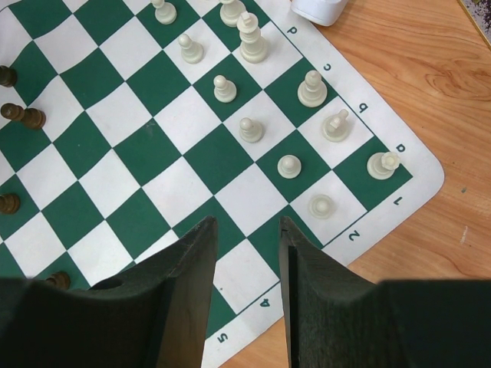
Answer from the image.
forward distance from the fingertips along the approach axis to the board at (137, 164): 8 cm
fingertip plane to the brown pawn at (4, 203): 6 cm
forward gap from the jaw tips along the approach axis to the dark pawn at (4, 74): 14 cm
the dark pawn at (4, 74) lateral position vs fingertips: 19 cm left
